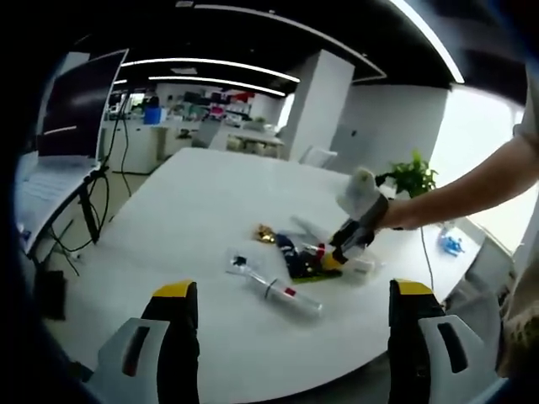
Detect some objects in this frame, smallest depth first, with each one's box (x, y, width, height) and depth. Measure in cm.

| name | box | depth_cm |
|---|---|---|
| clear plastic tube | [227, 254, 96, 62] | 24.2 |
| gold wrapped candy | [253, 224, 22, 20] | 39.4 |
| green potted plant | [376, 150, 61, 48] | 87.4 |
| white chair | [299, 146, 39, 21] | 133.6 |
| blue plastic item | [143, 107, 19, 18] | 169.3 |
| black computer monitor | [211, 93, 11, 11] | 393.7 |
| black computer monitor | [184, 92, 16, 12] | 405.4 |

